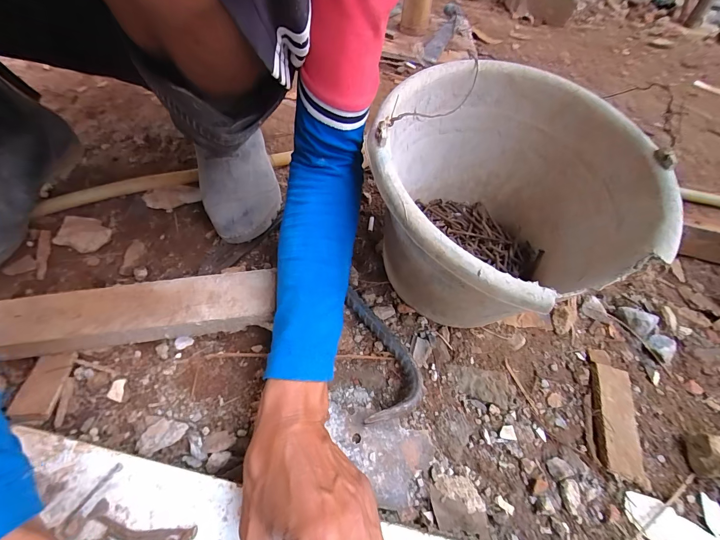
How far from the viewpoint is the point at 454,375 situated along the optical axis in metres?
0.38

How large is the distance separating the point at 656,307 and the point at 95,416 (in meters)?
0.68

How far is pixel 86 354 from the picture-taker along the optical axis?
13.73 inches

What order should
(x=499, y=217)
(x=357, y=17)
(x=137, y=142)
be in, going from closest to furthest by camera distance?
(x=357, y=17) < (x=499, y=217) < (x=137, y=142)

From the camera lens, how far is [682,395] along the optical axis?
0.39m

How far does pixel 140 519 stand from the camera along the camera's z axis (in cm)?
24.8

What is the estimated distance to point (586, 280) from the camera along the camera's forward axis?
29.8 centimetres

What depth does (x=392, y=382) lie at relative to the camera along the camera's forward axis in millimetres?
363

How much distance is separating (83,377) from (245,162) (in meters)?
0.31

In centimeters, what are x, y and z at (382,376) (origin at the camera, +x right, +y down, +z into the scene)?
(2.4, 11.7, 36.5)

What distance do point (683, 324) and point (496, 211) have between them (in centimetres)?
29.5

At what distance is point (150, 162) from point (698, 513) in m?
0.81

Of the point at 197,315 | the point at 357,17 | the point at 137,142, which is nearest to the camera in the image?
the point at 357,17

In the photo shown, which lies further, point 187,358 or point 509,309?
point 187,358

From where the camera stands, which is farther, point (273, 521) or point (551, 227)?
point (551, 227)

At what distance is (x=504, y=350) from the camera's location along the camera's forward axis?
40.8 cm

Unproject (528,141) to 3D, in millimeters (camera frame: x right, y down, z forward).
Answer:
(207, -158, 406)

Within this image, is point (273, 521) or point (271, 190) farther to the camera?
point (271, 190)

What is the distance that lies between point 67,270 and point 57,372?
13.9 cm

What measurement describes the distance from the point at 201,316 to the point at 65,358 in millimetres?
151

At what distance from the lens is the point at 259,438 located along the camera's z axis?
0.769 ft

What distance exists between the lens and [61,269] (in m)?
0.41

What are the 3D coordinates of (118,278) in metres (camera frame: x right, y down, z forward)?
(-0.294, 0.011, 0.404)
